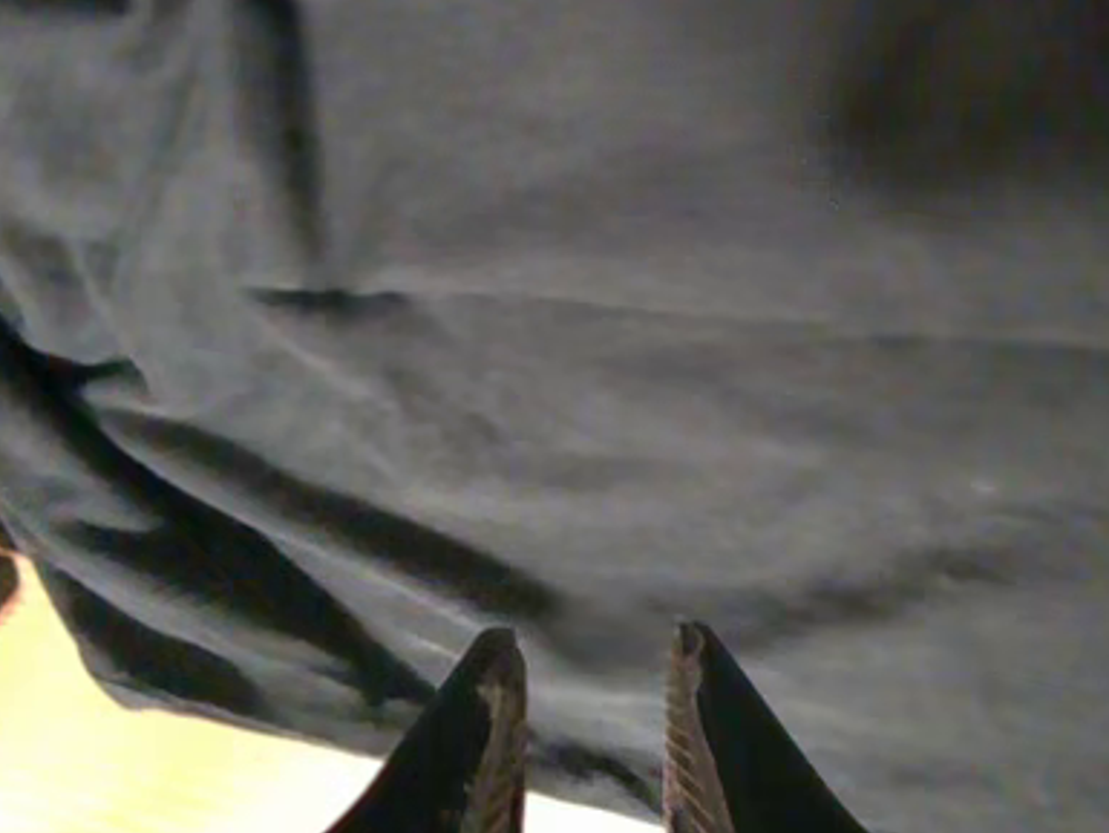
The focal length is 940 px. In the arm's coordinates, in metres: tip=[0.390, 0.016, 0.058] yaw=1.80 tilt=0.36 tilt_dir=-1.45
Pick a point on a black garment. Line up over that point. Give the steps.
Black garment: pixel (810, 243)
Where the gripper would land: (743, 419)
Gap right in the picture ≈ 0.009 m
Gap up in the picture ≈ 0.032 m
Picture right, in the arm's axes = (cos(yaw), sin(yaw)) = (cos(1.80), sin(1.80)) = (-0.227, 0.974)
Picture up, in the arm's axes = (-sin(yaw), cos(yaw)) = (-0.974, -0.227)
Move = gap right × picture right + gap up × picture up = 0.009 × (-0.227, 0.974) + 0.032 × (-0.974, -0.227) = (-0.033, 0.002) m
Target = tip + move = (0.390, 0.016) + (-0.033, 0.002) = (0.357, 0.018) m
Length of the move = √((-0.033)² + 0.002²) = 0.033 m
Already lined up (within 0.02 m)? 0.033 ≥ 0.02, so no
